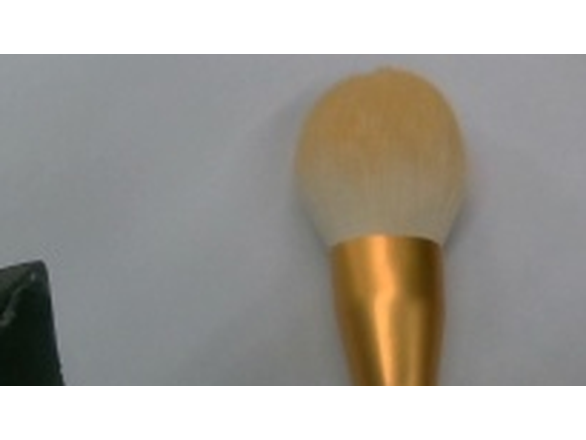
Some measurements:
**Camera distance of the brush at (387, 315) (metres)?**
about 0.149 m

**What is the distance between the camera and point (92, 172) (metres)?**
about 0.189 m

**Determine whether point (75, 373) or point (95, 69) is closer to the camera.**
point (75, 373)

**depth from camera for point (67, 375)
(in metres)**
about 0.163 m

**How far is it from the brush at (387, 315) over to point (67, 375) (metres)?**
about 0.086 m

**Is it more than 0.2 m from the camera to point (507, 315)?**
no

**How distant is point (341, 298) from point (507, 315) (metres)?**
about 0.050 m

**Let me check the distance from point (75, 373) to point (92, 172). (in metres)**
about 0.061 m

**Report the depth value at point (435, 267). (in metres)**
about 0.157 m

